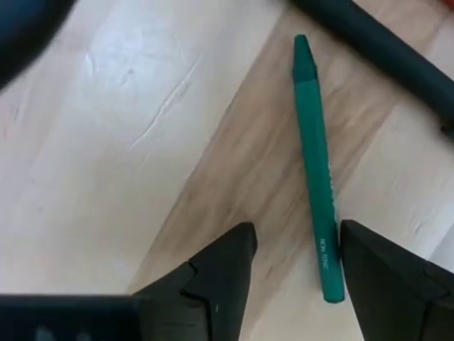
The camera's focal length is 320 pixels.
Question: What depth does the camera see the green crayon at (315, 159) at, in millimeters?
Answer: Looks like 89 mm.

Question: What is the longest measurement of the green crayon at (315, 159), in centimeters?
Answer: Somewhere around 8 cm.

